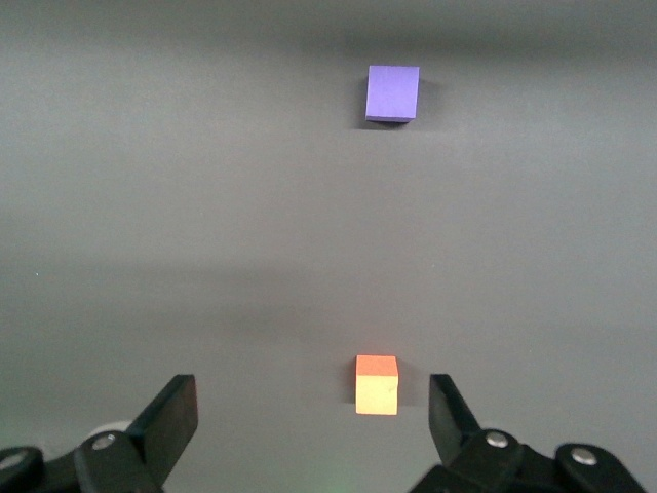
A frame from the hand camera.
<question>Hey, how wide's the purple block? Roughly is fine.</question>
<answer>6 cm</answer>
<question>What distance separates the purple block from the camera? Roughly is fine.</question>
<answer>49 cm</answer>
